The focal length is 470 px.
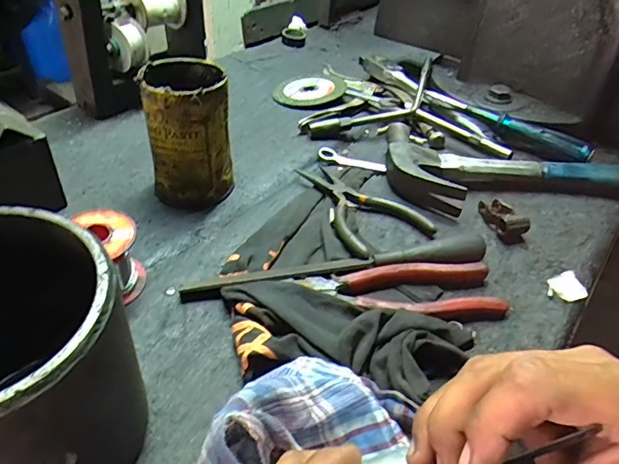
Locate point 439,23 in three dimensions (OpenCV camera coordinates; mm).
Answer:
(171, -274, 622)

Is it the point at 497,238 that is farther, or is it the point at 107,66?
the point at 107,66

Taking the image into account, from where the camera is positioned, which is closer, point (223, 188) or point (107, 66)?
point (223, 188)

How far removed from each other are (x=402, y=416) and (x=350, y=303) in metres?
0.09

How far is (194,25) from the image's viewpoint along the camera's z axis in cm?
59.9

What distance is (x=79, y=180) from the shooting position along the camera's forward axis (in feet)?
1.54

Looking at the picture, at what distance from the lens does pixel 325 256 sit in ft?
1.33

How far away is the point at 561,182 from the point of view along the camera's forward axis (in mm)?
488

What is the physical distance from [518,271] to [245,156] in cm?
29.7

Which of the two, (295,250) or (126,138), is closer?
(295,250)

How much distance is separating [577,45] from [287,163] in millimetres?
351

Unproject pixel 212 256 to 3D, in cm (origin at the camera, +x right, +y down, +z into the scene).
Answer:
(-8.1, 2.1, 39.9)

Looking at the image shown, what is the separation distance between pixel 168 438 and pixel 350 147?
0.38 meters

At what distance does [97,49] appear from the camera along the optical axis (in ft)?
1.69

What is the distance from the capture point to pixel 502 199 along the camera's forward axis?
0.47 m

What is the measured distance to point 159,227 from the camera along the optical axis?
16.47 inches

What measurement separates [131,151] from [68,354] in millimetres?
383

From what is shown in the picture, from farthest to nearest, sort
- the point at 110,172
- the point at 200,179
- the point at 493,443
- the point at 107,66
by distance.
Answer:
the point at 107,66 > the point at 110,172 > the point at 200,179 > the point at 493,443

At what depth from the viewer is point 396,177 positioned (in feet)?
1.57

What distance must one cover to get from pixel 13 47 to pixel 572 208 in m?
2.75

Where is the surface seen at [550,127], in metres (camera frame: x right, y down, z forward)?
(0.281, -0.122, 0.552)

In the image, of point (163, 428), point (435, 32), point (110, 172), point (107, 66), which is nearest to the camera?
point (163, 428)

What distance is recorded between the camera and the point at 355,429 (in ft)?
0.90
